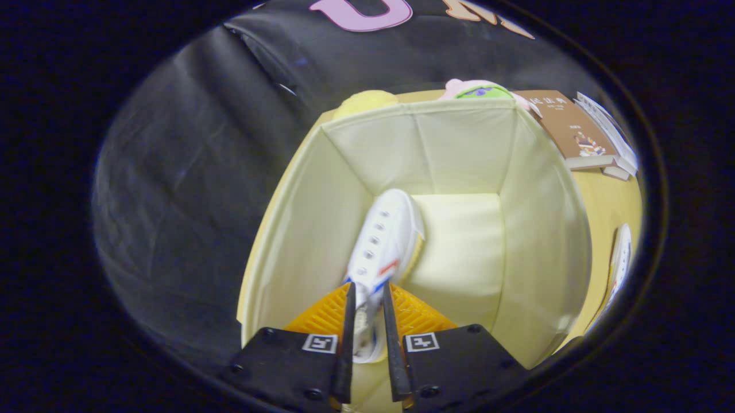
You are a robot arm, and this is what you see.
I'm trying to figure out if the surface at (468,140) or the surface at (329,215) is closer to the camera. Which?

The surface at (468,140).

I'm trying to figure out if the surface at (437,300) or the white canvas shoe seen at (383,240) is closer to the camera. Which?

The white canvas shoe seen at (383,240).

I'm trying to figure out if the surface at (287,221) or the surface at (240,139) is closer to the camera. Which?

The surface at (287,221).

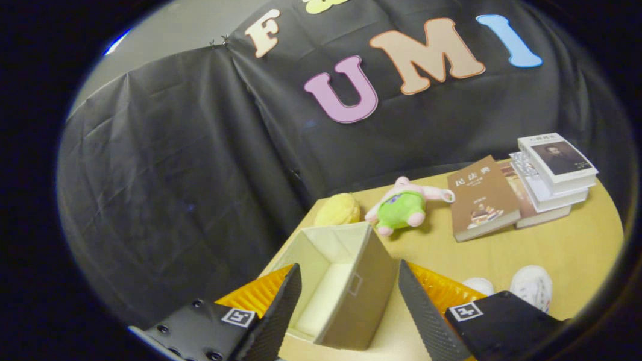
I'm trying to figure out if the surface at (471,163) or the surface at (331,323) is closer to the camera. Which?

The surface at (331,323).

I'm trying to figure out if the surface at (187,132) or the yellow soft toy seen at (337,210) is closer to the camera. Which?

The yellow soft toy seen at (337,210).

I'm trying to figure out if the surface at (383,99) or the surface at (264,307) is closer to the camera. Which?

The surface at (264,307).

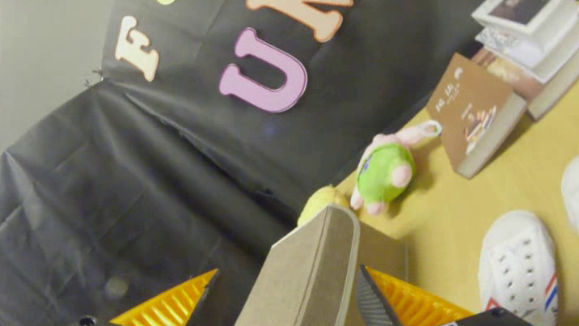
I'm trying to figure out if the surface at (422,196) or the surface at (120,302) is closer to the camera. Which?

The surface at (422,196).

I'm trying to figure out if the tan storage box seen at (383,257) or the surface at (128,184) is closer to the camera. Which?

The tan storage box seen at (383,257).

I'm trying to figure out if the surface at (143,208) or the surface at (267,232) is closer to the camera. Which?

The surface at (143,208).

